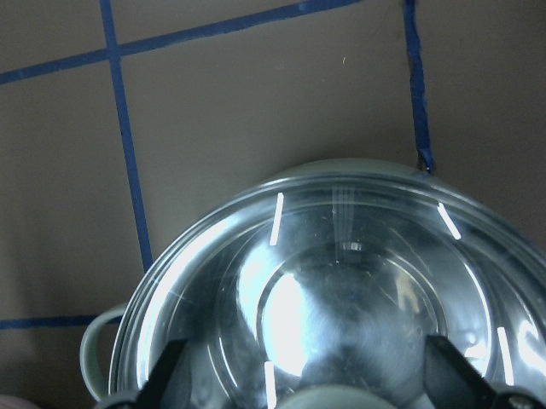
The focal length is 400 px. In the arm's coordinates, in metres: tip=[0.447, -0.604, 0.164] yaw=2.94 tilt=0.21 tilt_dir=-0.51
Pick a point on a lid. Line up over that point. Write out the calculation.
Lid: pixel (317, 280)
Going straight down, the gripper lands at: (328, 275)
Error right in the picture ≈ -0.007 m
Error up in the picture ≈ -0.004 m
Picture right, in the arm's axes = (cos(yaw), sin(yaw)) = (cos(2.94), sin(2.94)) = (-0.980, 0.200)
Picture up, in the arm's axes = (-sin(yaw), cos(yaw)) = (-0.200, -0.980)
Move = error right × picture right + error up × picture up = -0.007 × (-0.980, 0.200) + (-0.004) × (-0.200, -0.980) = (0.008, 0.003) m
Goal = tip + move = (0.447, -0.604) + (0.008, 0.003) = (0.455, -0.601) m
Length of the move = √(0.008² + 0.003²) = 0.009 m
Lined up before the move (within 0.02 m)? 0.009 < 0.02, so yes
